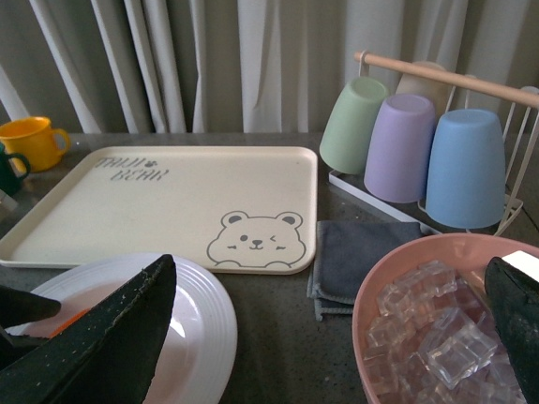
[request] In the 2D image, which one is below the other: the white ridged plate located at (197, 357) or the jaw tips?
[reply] the white ridged plate located at (197, 357)
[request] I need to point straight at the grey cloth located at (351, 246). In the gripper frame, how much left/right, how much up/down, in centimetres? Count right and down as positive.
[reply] (4.8, 20.3)
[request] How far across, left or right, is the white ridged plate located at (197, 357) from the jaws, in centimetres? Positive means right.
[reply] -9.3
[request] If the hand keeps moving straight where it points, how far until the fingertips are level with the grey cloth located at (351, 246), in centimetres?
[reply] 25.3
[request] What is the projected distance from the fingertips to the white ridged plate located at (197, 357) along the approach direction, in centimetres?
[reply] 11.6
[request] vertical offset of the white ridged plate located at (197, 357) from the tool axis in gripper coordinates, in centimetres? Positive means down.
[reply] 20.6
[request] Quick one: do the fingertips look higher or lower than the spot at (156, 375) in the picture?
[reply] higher
